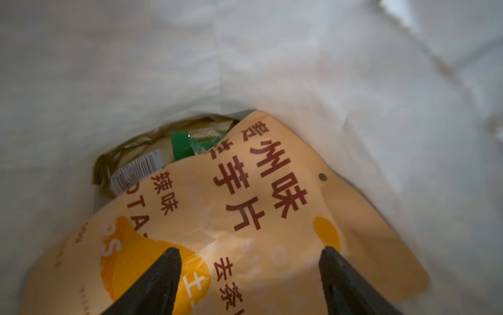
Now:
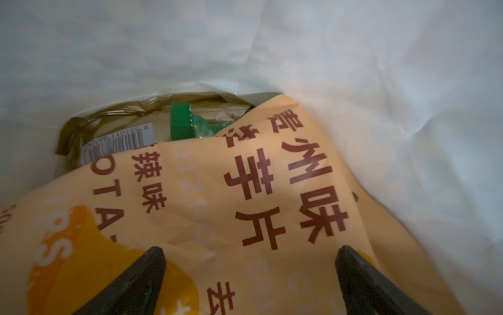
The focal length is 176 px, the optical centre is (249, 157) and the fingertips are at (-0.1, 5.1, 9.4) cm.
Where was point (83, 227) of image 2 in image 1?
[125, 230]
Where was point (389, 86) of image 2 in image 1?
[316, 98]
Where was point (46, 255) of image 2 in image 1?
[106, 250]
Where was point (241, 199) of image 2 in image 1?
[228, 195]
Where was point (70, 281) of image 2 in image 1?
[123, 265]
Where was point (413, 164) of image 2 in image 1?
[347, 148]
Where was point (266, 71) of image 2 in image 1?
[236, 96]
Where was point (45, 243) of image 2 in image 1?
[105, 243]
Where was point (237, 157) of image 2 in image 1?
[219, 165]
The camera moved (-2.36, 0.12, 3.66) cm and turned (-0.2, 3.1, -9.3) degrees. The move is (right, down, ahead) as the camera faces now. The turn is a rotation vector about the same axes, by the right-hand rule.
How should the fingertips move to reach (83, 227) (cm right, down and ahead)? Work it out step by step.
Match in image 1: (125, 230)
Lens distortion: small, but non-square pixels can throw off triangulation
Depth: about 9.1 cm
Right of the camera: about -8.6 cm
Down from the camera: about 3.4 cm
From the fingertips = (right, down, depth) - fingertips = (-8.6, 3.4, 9.1) - (-0.1, 5.1, 9.4) = (-8.5, -1.7, -0.3) cm
Is that point where the fingertips would close? no
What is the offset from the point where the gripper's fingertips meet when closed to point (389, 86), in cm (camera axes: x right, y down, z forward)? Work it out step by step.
Match in image 1: (316, 98)
Lens distortion: small
Corrected for the turn = (316, 98) rotated by (0.2, -3.1, 9.3) degrees = (314, 109)
Parallax in x = 314 - 389 = -75 px
Pixels from centre = 314 - 249 = 65 px
Depth = (focal length * move right - pixels from centre * move ahead) / parallax = (176 * (-2.36) - 65 * 3.66) / (-75) = (-415.36 - 237.9) / (-75) = -653.26 / (-75) = 8.7 cm
Right of the camera: about 6.9 cm
Down from the camera: about -3.3 cm
From the fingertips = (right, down, depth) - fingertips = (6.9, -3.3, 8.7) - (-0.1, 5.1, 9.4) = (7.0, -8.4, -0.7) cm
Is that point where the fingertips would close? no
